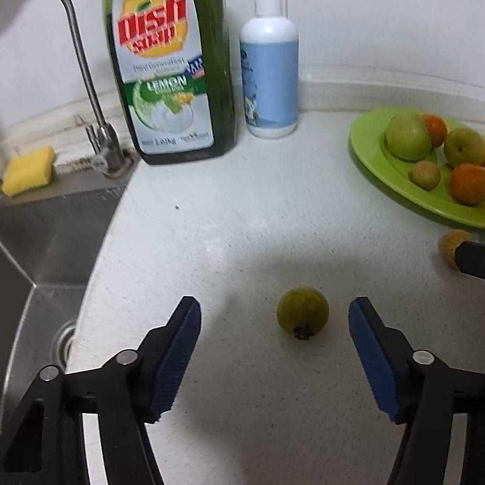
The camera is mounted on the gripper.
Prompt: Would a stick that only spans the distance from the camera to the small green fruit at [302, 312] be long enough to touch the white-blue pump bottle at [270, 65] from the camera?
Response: No.

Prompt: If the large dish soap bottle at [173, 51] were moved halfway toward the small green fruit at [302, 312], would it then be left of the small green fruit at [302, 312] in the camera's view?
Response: Yes.

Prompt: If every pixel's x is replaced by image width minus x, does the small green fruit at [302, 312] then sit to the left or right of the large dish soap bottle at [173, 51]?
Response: Left.

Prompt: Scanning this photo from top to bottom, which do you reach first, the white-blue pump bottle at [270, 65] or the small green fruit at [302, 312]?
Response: The white-blue pump bottle.

